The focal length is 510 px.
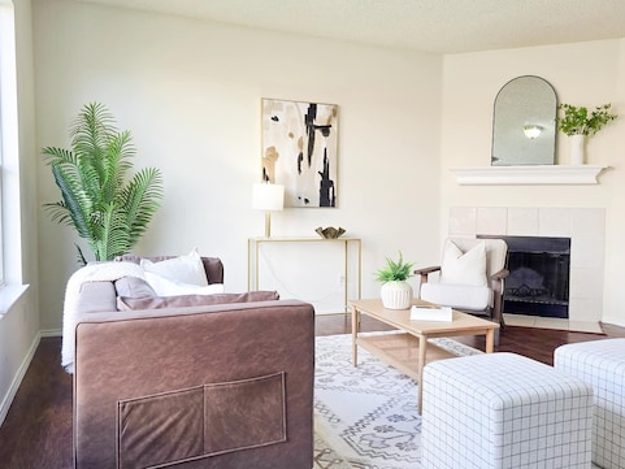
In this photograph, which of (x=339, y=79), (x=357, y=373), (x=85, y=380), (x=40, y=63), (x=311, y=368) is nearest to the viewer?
(x=85, y=380)

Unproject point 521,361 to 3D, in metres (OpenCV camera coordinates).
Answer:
(0.93, 0.57, 2.20)

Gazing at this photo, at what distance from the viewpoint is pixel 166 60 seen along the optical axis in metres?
4.88

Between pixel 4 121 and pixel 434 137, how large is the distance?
4.14 meters

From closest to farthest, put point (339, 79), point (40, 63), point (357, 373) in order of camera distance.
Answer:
1. point (357, 373)
2. point (40, 63)
3. point (339, 79)

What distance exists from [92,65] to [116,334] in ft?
12.1

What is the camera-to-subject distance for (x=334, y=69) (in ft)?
17.8

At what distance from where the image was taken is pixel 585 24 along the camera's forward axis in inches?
183

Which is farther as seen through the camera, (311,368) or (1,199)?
(1,199)

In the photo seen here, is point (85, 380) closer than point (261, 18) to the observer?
Yes

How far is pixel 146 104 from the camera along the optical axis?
15.9 feet

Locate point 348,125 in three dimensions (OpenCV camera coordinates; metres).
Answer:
(0.40, -1.19, 5.51)

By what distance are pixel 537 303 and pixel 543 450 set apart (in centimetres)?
389

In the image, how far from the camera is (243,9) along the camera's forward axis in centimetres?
464

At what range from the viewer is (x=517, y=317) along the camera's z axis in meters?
5.36

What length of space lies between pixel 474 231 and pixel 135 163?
3.62 m

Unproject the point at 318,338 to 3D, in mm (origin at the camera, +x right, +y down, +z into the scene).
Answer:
(62, 909, 4450)

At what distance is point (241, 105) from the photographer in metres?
5.13

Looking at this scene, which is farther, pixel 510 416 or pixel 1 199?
pixel 1 199

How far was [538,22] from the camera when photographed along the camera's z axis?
4.67m

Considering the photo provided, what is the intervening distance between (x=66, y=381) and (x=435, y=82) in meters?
4.67

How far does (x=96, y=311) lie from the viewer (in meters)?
1.97

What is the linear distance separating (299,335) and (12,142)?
9.28 feet
